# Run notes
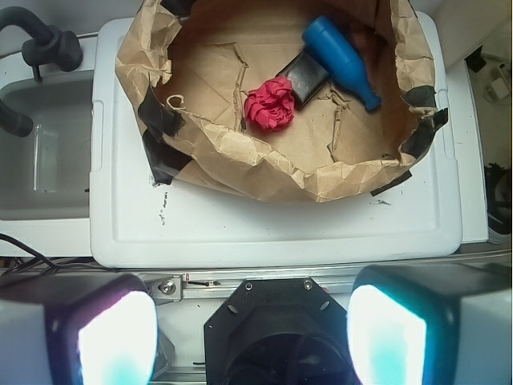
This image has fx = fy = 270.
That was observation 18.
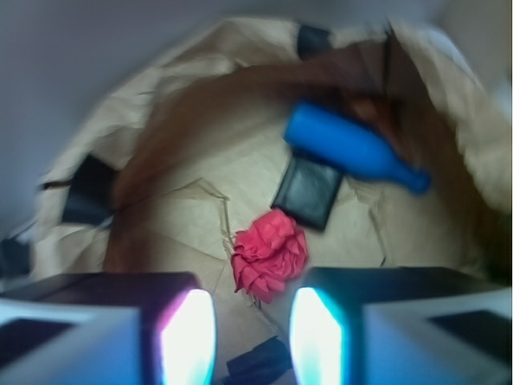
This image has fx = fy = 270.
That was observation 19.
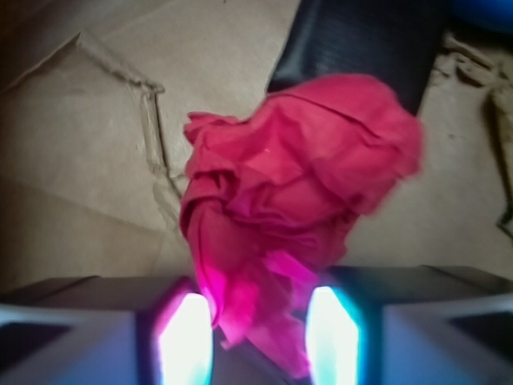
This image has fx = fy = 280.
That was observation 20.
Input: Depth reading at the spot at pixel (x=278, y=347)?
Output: 3.2 inches
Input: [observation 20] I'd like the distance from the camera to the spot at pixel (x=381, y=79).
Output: 2.8 inches
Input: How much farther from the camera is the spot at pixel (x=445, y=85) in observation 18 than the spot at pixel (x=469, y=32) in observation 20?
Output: 7.6 inches
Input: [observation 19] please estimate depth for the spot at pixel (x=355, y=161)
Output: 7.0 inches
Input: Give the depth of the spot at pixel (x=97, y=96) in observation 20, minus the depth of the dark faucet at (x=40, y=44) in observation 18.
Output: -6.8 inches
